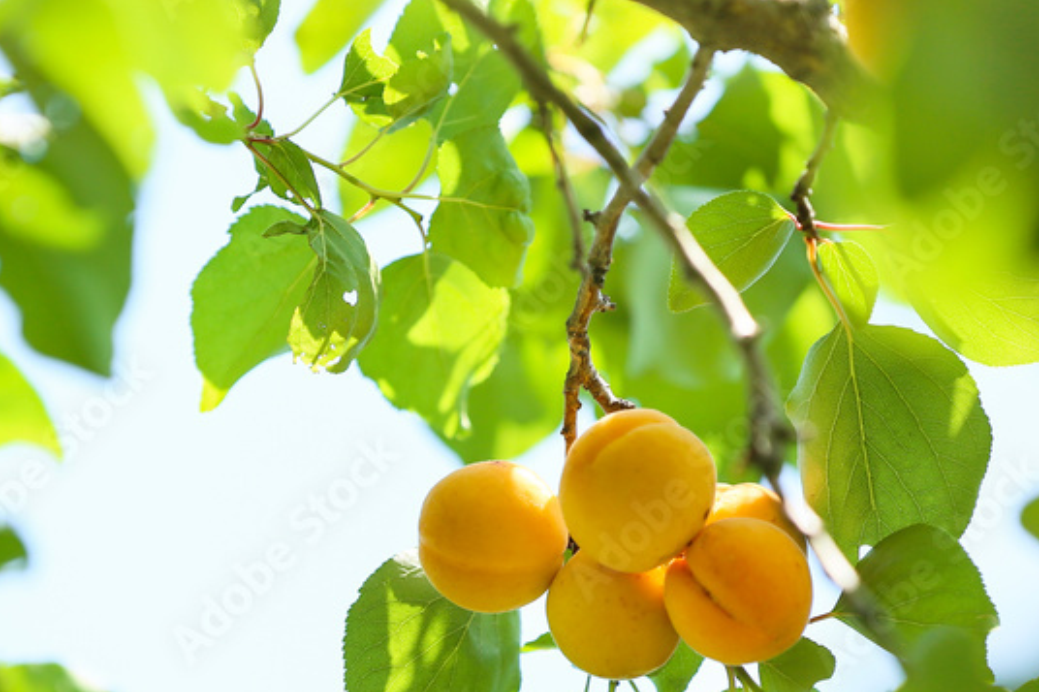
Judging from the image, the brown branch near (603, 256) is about 123 mm long.
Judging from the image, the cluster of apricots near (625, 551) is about 113 mm long.
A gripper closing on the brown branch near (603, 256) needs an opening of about 6 mm.
